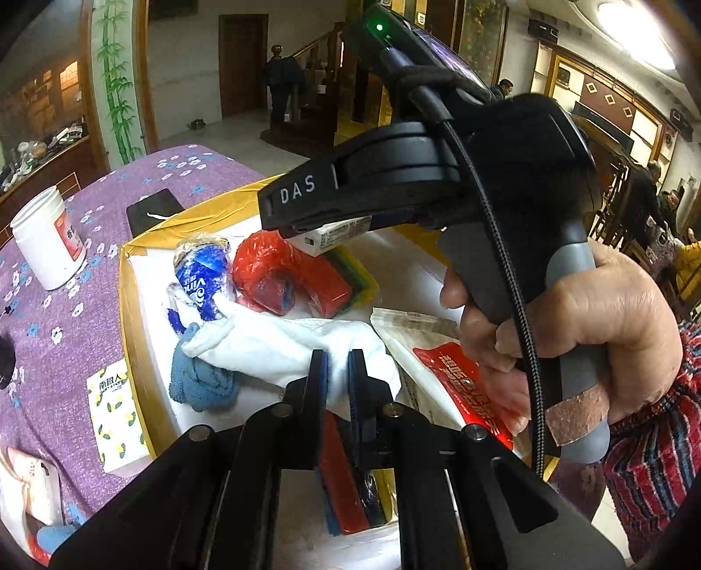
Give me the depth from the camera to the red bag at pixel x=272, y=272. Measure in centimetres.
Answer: 18.0cm.
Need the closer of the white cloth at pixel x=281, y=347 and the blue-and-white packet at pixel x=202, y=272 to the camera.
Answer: The white cloth is closer to the camera.
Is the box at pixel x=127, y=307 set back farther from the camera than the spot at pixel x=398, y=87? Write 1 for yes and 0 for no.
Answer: 1
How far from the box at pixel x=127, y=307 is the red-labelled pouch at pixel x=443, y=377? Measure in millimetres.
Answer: The distance is about 208mm.
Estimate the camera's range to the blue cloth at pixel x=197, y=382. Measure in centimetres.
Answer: The depth is 12.0cm.
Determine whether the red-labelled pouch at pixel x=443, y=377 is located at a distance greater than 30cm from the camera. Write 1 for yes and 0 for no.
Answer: 0
